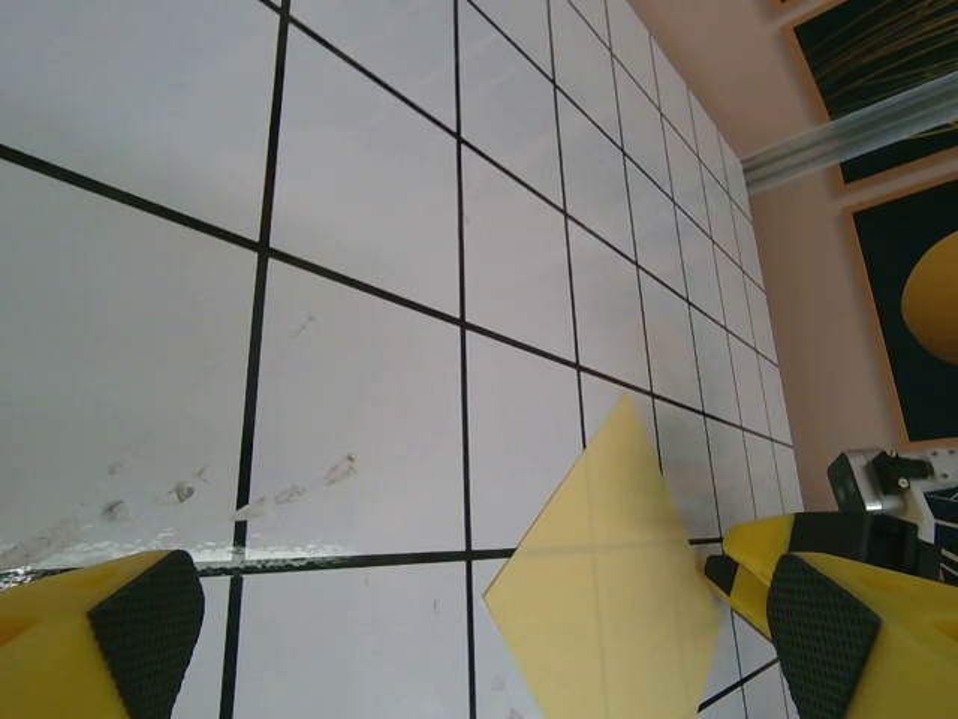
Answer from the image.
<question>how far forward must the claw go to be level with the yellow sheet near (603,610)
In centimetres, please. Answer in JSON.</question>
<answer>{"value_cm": 15.1}</answer>
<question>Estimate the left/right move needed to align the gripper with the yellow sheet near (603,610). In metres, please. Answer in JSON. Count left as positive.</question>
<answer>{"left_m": -0.065}</answer>
